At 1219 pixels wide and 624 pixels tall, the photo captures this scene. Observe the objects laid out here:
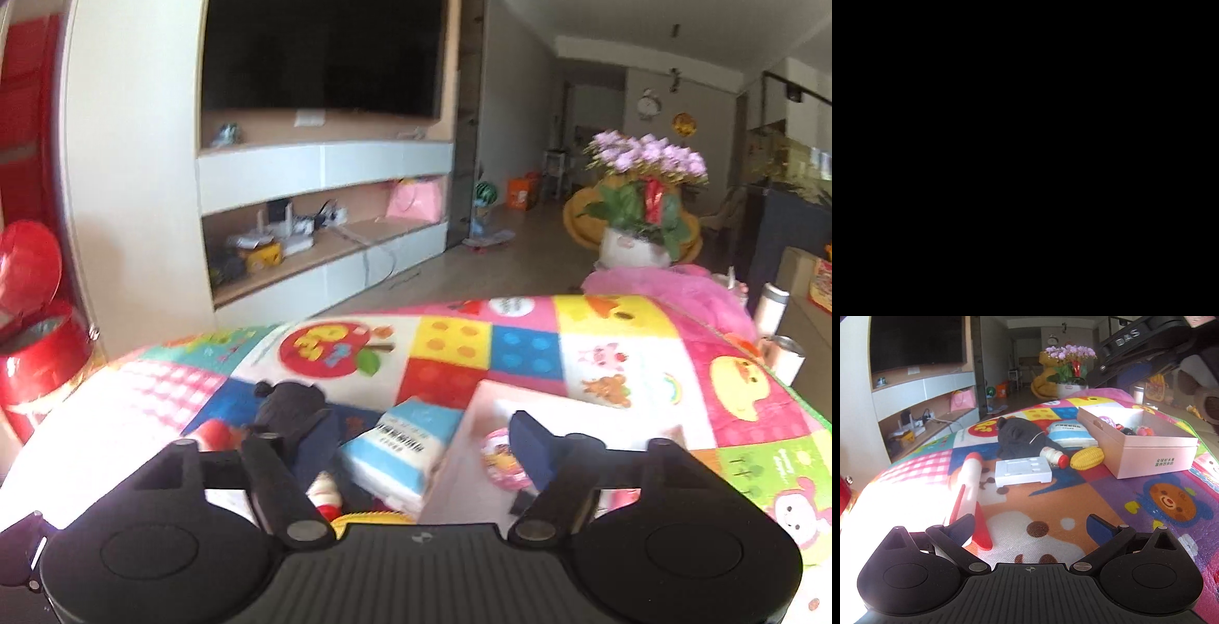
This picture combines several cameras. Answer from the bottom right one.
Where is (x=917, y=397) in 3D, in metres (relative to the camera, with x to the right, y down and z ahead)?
(-0.894, -0.599, 1.107)

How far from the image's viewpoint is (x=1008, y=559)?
146 mm

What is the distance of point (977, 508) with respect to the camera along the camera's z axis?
198 mm

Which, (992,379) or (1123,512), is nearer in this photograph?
(1123,512)

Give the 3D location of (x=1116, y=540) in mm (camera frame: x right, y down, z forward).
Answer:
(44, 35, 78)

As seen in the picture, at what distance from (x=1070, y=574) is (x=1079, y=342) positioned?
5.942 m

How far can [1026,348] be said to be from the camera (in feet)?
15.989

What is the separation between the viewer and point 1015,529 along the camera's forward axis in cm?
17.6

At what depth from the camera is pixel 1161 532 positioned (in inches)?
2.96

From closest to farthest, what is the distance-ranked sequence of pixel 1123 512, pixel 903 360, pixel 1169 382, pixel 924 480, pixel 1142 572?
pixel 1142 572, pixel 1123 512, pixel 924 480, pixel 903 360, pixel 1169 382

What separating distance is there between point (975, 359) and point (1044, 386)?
1.225 m

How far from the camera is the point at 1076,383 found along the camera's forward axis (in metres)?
1.167

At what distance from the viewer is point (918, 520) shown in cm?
18.4

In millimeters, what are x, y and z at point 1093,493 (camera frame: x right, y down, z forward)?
(82, 26, 218)

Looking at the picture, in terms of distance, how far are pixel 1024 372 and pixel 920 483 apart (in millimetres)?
5896

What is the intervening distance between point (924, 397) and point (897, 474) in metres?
1.274

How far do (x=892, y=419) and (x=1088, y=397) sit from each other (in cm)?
146.6

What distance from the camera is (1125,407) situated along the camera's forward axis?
57.8 centimetres

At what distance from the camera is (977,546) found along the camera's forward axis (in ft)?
0.521

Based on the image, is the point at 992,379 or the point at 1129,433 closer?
the point at 1129,433

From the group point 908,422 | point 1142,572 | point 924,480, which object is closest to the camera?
point 1142,572

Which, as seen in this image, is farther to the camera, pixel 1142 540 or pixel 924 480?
pixel 924 480

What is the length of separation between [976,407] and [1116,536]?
8.103ft
